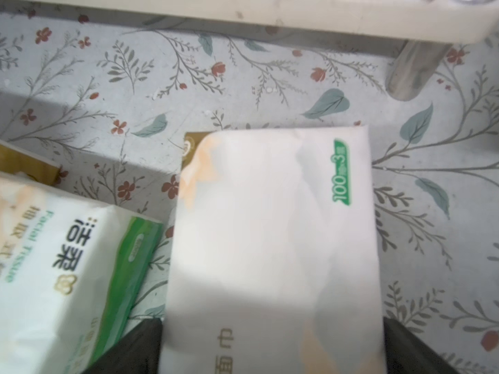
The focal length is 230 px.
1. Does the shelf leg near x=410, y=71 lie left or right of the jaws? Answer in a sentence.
From the hand's current position, the shelf leg near x=410, y=71 is to the right.
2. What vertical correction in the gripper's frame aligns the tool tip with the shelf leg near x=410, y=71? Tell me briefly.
Move 92 mm up.
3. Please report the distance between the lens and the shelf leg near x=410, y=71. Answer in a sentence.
The z-distance from the camera to the shelf leg near x=410, y=71 is 143 mm.
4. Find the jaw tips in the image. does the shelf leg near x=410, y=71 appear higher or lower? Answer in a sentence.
The shelf leg near x=410, y=71 is higher in the image.
